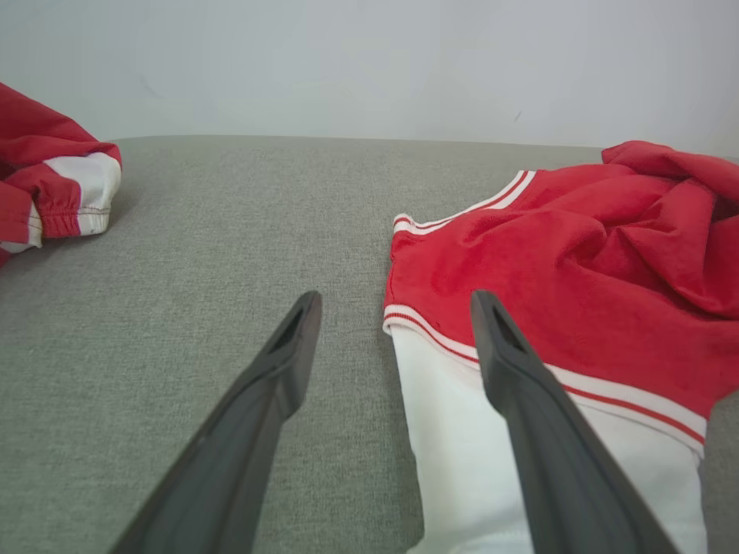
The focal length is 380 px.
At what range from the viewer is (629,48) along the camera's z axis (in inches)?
20.84

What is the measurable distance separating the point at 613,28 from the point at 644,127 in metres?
0.180

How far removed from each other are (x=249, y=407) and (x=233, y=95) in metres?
0.573

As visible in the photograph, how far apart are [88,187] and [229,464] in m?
0.241

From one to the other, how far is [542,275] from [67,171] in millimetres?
288

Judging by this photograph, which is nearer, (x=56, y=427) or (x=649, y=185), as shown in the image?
(x=56, y=427)

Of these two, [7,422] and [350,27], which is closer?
[7,422]

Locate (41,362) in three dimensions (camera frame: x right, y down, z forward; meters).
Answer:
(-0.152, 0.040, 0.176)

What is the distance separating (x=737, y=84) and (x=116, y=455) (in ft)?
3.018

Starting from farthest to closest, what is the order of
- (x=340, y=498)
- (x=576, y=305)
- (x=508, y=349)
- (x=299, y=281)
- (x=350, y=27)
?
(x=350, y=27) > (x=299, y=281) > (x=576, y=305) > (x=340, y=498) > (x=508, y=349)

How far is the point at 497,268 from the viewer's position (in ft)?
0.673

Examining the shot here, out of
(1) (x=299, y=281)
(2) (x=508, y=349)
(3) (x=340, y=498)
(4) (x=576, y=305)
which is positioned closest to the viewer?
(2) (x=508, y=349)

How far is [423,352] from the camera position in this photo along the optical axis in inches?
6.25

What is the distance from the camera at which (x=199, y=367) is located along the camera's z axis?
17.6 cm

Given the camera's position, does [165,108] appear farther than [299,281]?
Yes

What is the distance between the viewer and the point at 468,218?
0.757 ft

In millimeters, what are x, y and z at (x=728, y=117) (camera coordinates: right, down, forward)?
(632, -282, 598)

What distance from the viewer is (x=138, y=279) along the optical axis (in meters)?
0.214

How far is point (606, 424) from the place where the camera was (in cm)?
15.6

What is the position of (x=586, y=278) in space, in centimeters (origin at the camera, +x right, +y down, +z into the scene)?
(11.5, 0.1, 19.4)

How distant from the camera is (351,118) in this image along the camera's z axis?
0.567m

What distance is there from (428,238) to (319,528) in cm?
15.4

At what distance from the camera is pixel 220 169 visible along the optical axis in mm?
323
